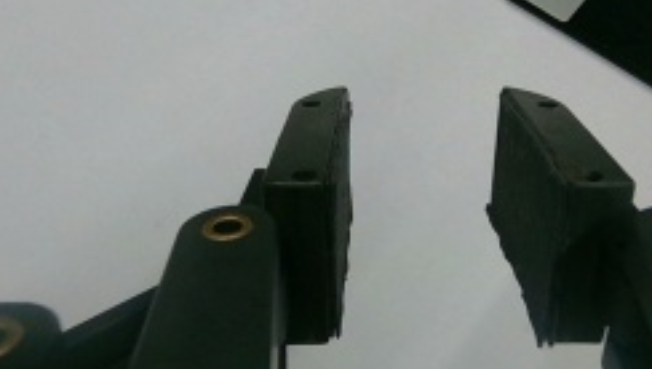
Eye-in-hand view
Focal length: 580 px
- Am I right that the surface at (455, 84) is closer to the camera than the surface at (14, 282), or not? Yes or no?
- No
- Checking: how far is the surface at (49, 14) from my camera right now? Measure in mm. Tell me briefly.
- The surface at (49, 14) sits 239 millimeters from the camera.
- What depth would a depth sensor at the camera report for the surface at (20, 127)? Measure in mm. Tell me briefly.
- In this image, the depth of the surface at (20, 127) is roughly 217 millimeters.
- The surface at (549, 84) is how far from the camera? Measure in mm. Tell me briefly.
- Relative to the camera, the surface at (549, 84) sits at a depth of 225 millimeters.
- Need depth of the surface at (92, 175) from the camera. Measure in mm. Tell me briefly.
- The surface at (92, 175) has a depth from the camera of 208 millimeters.
